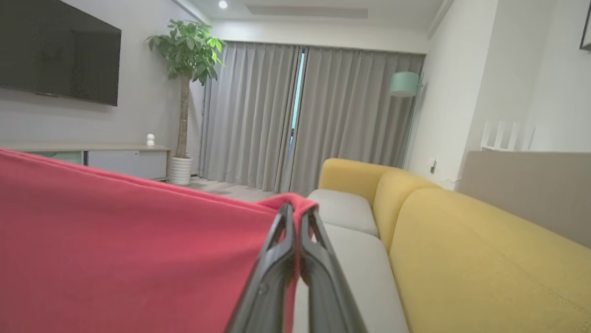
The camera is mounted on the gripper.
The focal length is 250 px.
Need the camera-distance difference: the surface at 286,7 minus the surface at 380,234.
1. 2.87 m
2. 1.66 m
2.
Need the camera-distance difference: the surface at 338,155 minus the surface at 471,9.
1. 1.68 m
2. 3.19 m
1.
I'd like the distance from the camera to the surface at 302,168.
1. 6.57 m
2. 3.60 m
2.
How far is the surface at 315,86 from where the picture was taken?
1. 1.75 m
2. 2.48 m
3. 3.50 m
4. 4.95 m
3.
